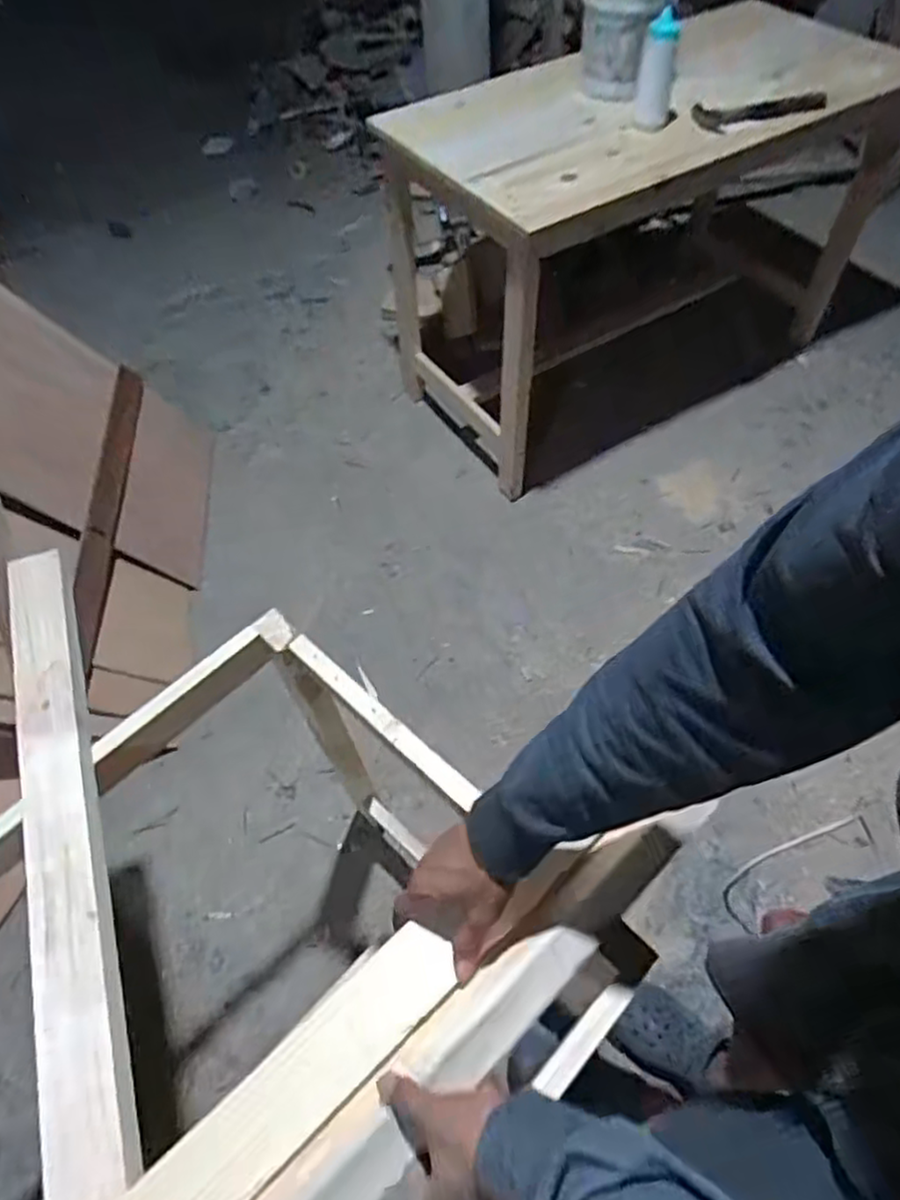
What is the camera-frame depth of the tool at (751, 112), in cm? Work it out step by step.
Opposite edges: (692, 118), (826, 106)
Real span parallel to the image plane ≈ 27.1 cm
Span in the image = √((826 - 692)² + (118 - 106)²) = 135 px
Focal length ≈ 700 px
Distance from the camera = focal length · real span / span in the image = 700 · 27.1 / 135 = 140.5 cm
